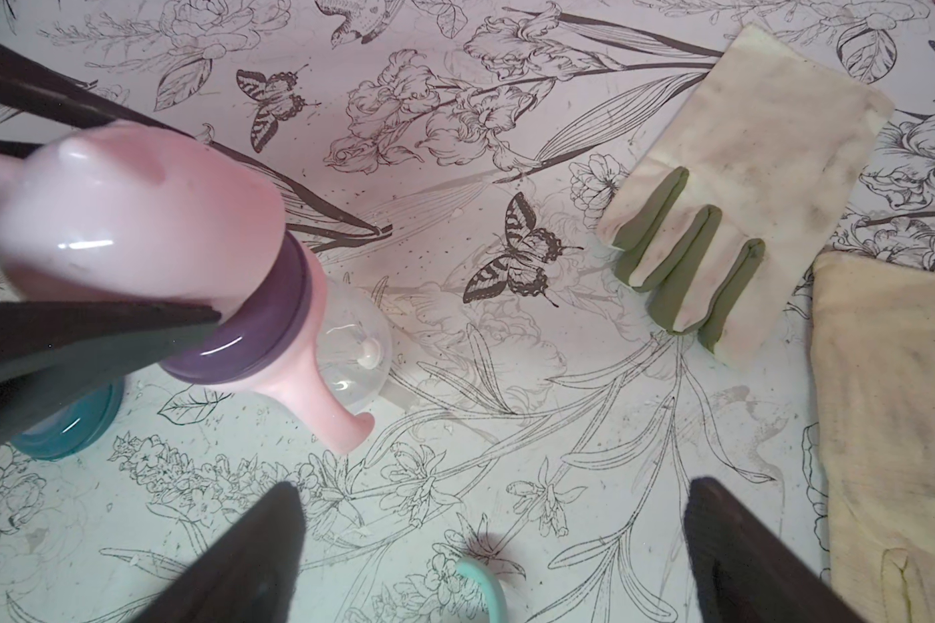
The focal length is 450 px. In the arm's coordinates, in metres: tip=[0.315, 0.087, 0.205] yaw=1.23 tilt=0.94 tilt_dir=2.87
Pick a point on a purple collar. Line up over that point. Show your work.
Purple collar: at (250, 337)
Where the gripper would land: (524, 501)
Offset right in the image ≈ -0.098 m
Offset up in the image ≈ 0.052 m
Image right, in the arm's axes = (cos(yaw), sin(yaw)) = (cos(1.23), sin(1.23)) = (0.334, 0.942)
Image up, in the arm's axes = (-sin(yaw), cos(yaw)) = (-0.942, 0.334)
Move = offset right × image right + offset up × image up = -0.098 × (0.334, 0.942) + 0.052 × (-0.942, 0.334) = (-0.082, -0.075) m
New position = tip + move = (0.315, 0.087) + (-0.082, -0.075) = (0.233, 0.012) m
Distance to move = √((-0.082)² + (-0.075)²) = 0.111 m
Lined up to begin with (within 0.02 m)? 0.111 ≥ 0.02, so no
